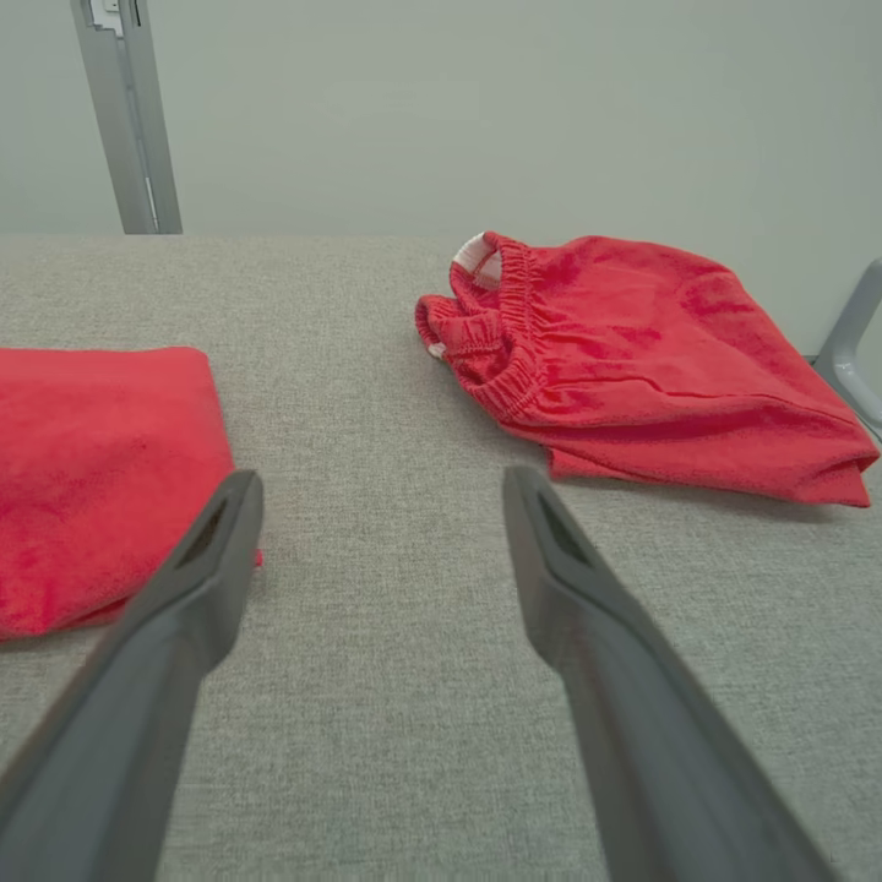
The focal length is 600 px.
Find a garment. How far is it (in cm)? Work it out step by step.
Pixel: (608, 341)
Edge pixels: (423, 341), (821, 381)
Apparent size = sqrt((821 - 423)**2 + (381 - 341)**2) = 400 px
Actual size ~ 18.8 cm
Depth = focal length * actual size / apparent size = 600 * 18.8 / 400 = 28.2 cm
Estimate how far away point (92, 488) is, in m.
0.207
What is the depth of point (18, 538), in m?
0.199
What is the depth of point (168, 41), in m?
0.603
